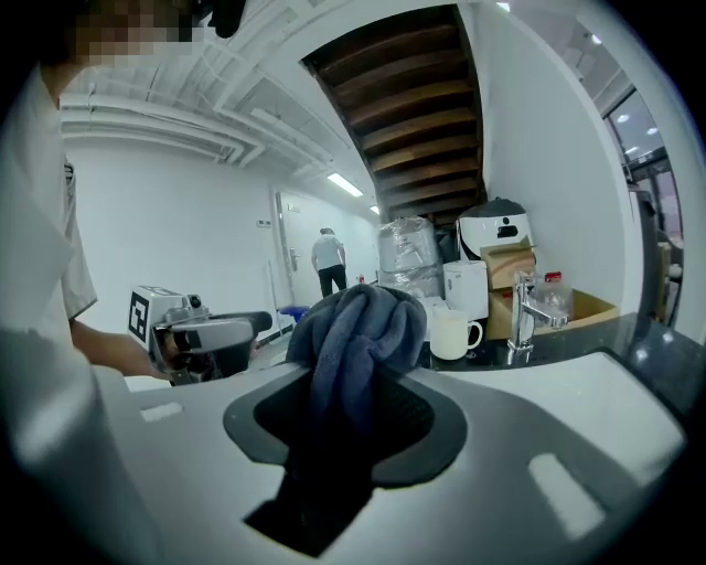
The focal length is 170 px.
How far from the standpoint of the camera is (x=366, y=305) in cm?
10.2

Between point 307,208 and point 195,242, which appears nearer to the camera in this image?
point 195,242

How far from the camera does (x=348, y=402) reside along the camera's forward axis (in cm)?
8.1

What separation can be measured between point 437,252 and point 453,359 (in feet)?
3.83

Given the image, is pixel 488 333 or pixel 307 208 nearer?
pixel 488 333

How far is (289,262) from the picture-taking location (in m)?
2.29

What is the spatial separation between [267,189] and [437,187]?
7.400ft

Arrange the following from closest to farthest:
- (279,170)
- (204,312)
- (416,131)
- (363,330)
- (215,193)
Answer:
(363,330) < (204,312) < (416,131) < (215,193) < (279,170)

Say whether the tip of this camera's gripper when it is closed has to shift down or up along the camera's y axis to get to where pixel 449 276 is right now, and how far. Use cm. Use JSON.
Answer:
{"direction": "up", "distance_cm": 6.8}

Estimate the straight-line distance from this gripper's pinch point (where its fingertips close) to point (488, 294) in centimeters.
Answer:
107.3

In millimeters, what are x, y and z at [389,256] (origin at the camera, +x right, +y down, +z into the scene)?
(345, -189, 1393)

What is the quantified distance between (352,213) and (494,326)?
409.9cm

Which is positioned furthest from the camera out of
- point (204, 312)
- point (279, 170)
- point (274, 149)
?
point (279, 170)

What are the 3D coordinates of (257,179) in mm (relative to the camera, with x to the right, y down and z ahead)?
(-1243, -1347, 1900)

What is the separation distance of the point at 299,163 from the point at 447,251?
7.893ft

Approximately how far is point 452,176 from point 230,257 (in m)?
2.74

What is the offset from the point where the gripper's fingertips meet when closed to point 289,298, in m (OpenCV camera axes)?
(-0.831, 0.224, 2.147)

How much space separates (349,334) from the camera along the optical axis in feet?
0.30

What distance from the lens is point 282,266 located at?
2216 mm

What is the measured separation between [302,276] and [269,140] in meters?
1.90

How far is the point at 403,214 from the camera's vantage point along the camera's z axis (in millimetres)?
2239

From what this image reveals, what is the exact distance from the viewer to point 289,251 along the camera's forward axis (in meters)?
2.31

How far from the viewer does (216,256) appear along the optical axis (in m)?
1.47

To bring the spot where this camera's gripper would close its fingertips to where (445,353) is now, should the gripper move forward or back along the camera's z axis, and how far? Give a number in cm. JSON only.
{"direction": "forward", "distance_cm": 20.7}

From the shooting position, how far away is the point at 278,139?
1.45 m

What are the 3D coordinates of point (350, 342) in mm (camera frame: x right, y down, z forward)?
(0, 36, 90)
